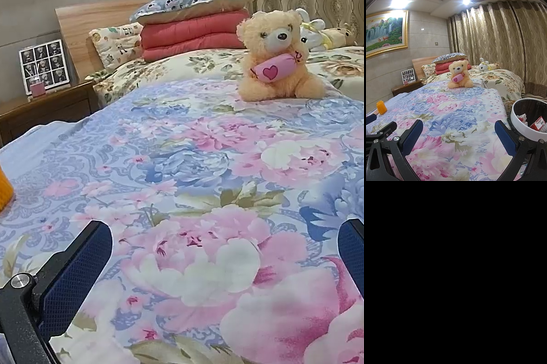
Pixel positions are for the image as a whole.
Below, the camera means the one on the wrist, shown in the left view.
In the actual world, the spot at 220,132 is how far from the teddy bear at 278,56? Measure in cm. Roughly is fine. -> 21
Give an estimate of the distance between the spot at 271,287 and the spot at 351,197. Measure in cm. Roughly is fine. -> 14
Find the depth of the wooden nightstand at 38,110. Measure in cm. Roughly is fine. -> 109
